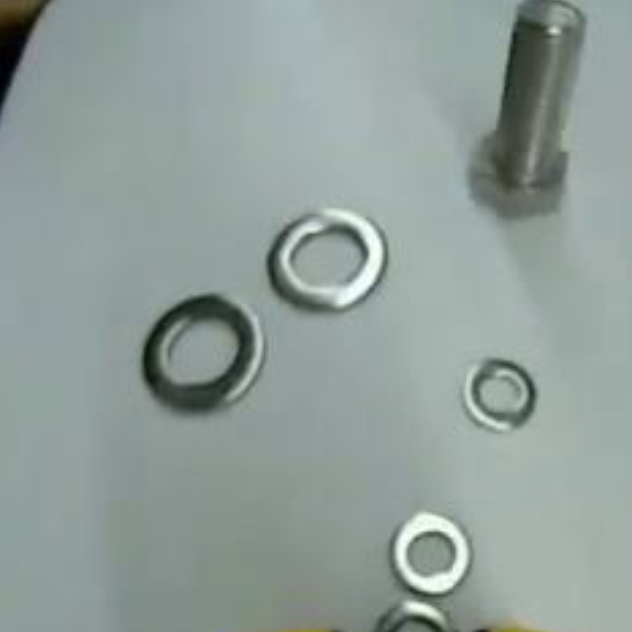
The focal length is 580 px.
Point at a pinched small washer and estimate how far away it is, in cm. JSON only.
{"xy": [429, 524], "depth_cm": 13.5}
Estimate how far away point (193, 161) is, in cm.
19.1
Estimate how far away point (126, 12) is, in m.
0.253
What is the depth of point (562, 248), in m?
0.169
